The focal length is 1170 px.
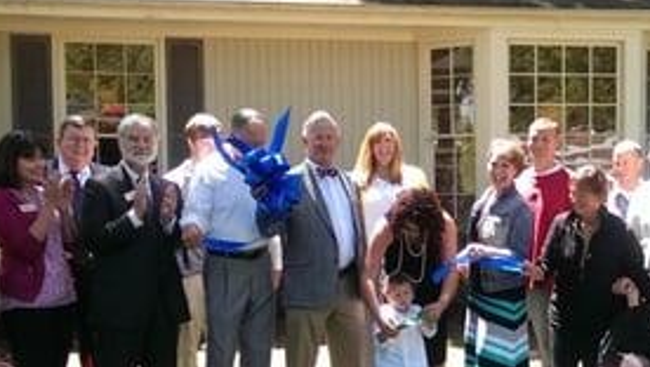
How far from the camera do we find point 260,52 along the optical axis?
11461 millimetres

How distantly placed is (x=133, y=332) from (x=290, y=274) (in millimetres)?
823

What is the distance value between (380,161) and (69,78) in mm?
5896

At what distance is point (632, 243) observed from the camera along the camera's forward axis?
542cm

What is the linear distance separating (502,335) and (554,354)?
1.02ft

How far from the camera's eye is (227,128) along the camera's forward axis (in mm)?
11271

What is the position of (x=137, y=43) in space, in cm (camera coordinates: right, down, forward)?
(-176, -132, 1132)

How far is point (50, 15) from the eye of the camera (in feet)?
33.9

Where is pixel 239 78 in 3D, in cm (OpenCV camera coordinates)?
(-82, -101, 1144)

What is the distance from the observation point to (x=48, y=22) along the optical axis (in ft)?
36.3

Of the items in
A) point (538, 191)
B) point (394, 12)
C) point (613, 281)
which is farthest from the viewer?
point (394, 12)

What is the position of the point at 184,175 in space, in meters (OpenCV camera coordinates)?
(-0.74, -0.04, 6.28)

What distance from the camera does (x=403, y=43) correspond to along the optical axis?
11583 millimetres

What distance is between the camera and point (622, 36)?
1093 centimetres

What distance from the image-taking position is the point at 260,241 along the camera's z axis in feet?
19.2

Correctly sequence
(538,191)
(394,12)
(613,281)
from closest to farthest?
(613,281) < (538,191) < (394,12)

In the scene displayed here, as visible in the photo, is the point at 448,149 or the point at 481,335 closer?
the point at 481,335

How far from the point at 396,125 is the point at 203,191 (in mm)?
6114

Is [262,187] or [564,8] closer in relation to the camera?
[262,187]

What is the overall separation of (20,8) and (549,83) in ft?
15.8

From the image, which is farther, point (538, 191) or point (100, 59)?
point (100, 59)

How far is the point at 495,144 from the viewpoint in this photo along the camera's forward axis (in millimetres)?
6009

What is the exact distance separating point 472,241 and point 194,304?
68.3 inches
